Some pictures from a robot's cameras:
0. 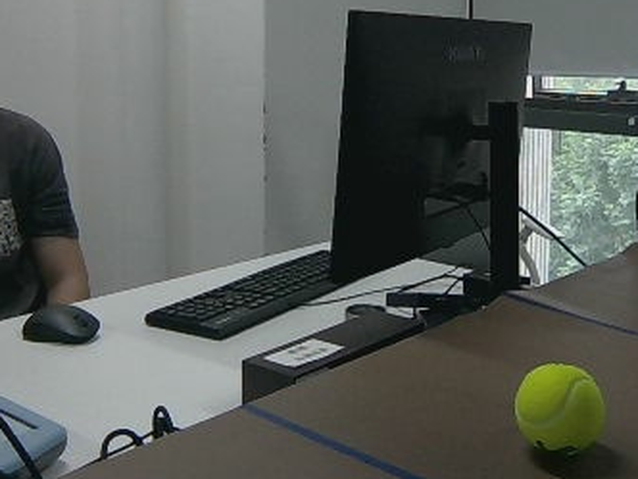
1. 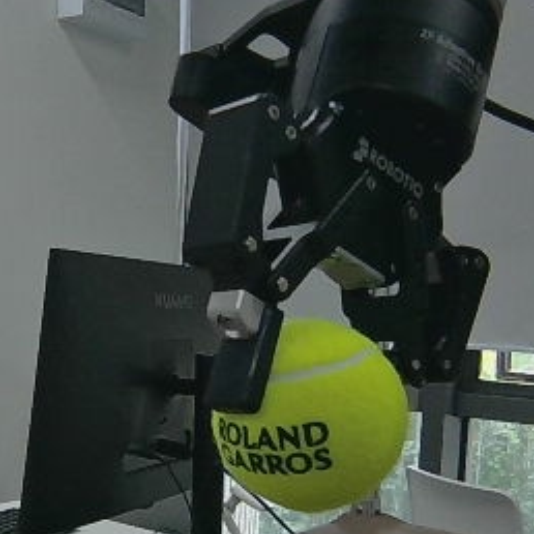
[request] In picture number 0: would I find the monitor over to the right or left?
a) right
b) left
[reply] a
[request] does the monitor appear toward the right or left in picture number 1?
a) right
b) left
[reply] b
